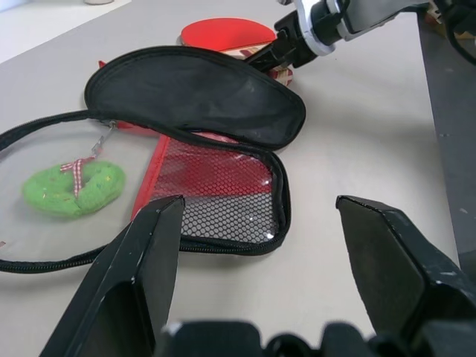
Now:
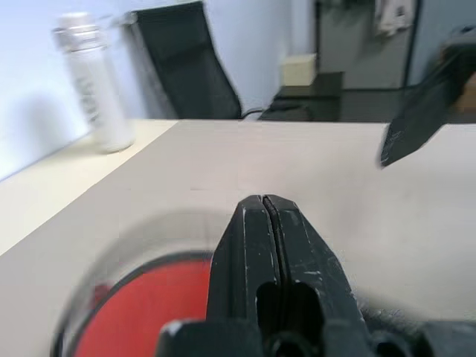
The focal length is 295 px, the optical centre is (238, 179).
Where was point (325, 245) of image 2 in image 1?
on the gripper
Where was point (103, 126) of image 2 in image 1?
out of view
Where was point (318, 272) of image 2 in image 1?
on the gripper
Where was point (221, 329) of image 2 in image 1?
on the gripper
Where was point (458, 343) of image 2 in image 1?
on the gripper
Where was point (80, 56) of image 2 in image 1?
out of view
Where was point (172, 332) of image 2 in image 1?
on the gripper
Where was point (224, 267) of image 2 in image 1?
on the gripper
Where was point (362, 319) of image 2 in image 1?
on the gripper
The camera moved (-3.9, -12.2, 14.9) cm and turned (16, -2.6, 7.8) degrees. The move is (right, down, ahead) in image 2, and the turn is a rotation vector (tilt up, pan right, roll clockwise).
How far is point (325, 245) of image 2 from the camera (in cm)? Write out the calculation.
Same point in image 1: it moves with the camera, so can't triangulate
Estimated depth ≈ 7.0 cm
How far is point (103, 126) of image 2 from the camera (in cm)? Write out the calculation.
Same point in image 1: out of view, so can't triangulate
Estimated depth ≈ 61.5 cm
